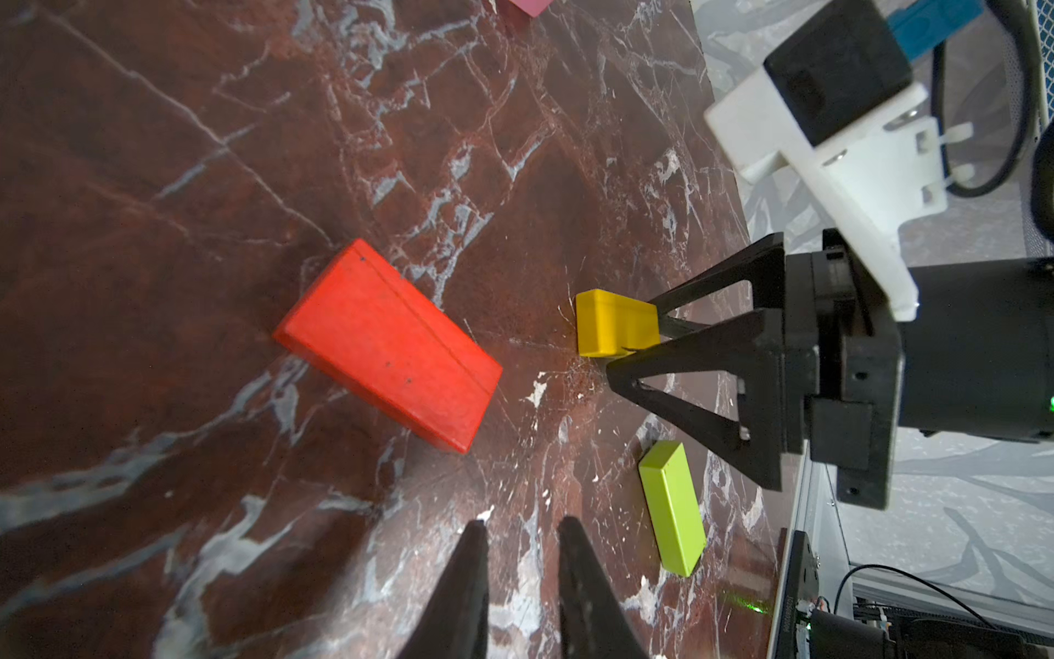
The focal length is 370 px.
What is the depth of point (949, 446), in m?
0.492
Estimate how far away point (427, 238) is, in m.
0.129
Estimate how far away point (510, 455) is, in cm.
14.3
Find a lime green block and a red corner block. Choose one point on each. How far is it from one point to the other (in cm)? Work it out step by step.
Lime green block: pixel (664, 465), depth ≈ 19.8 cm
Red corner block: pixel (364, 325), depth ≈ 9.6 cm
Difference in the image plane ≈ 13.6 cm
Depth difference = 19.8 - 9.6 = 10.2 cm
Total distance = √(difference in the image plane² + depth difference²) = √(13.6² + 10.2²) = 17.0 cm
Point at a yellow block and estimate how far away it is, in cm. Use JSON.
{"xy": [616, 319], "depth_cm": 18.3}
